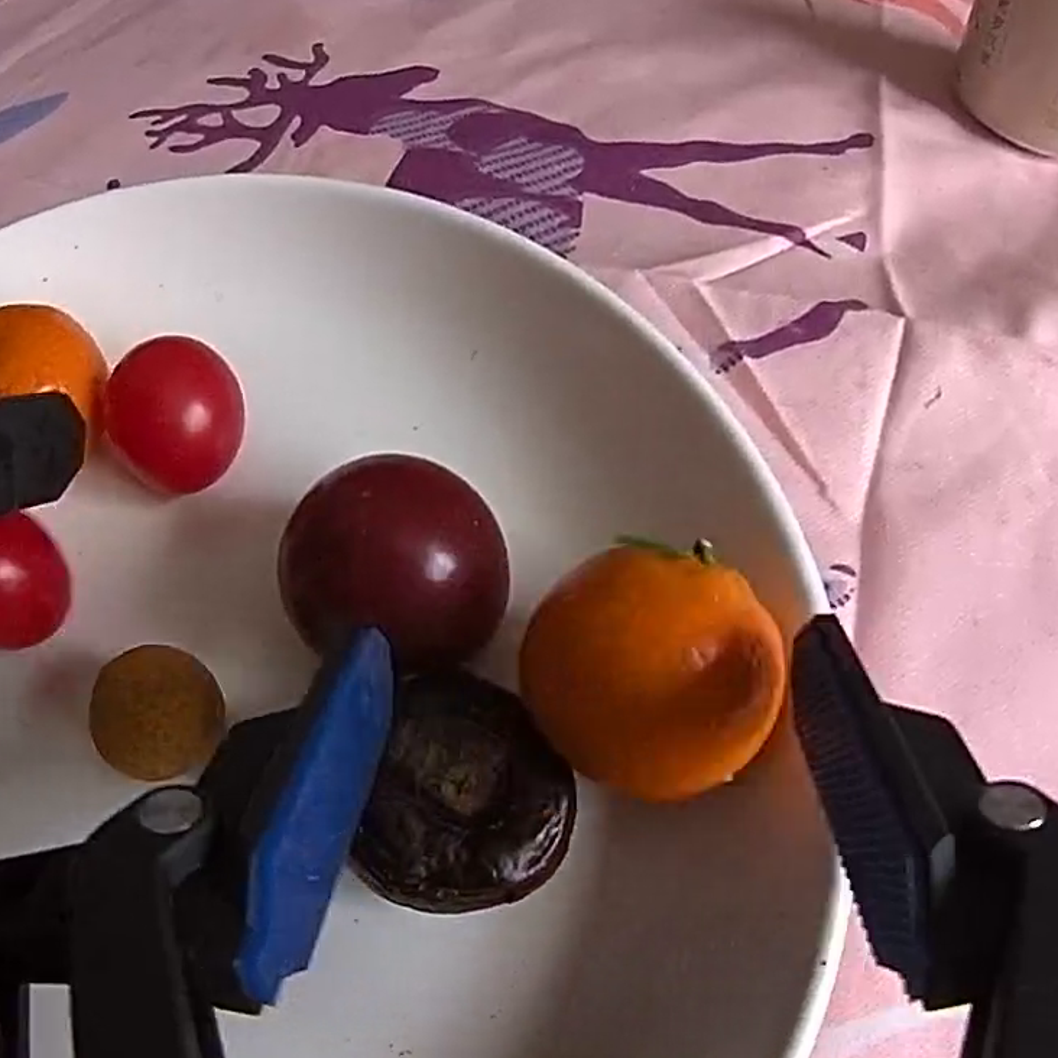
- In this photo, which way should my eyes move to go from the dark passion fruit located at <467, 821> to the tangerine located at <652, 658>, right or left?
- right
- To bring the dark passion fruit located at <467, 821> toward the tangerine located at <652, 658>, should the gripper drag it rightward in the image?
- yes
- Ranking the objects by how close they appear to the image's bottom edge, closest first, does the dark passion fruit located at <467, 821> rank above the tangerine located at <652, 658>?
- yes
